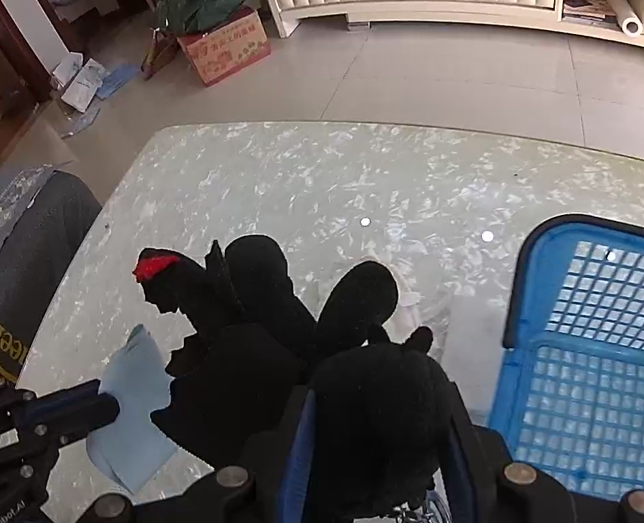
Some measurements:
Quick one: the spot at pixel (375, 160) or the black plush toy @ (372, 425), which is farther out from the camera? spot at pixel (375, 160)
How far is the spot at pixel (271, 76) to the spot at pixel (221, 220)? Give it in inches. 46.7
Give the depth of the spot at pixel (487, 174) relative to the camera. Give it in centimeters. 36.7
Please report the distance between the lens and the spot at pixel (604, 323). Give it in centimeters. 23.2
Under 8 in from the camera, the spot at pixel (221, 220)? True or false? False.
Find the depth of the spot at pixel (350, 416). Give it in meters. 0.104
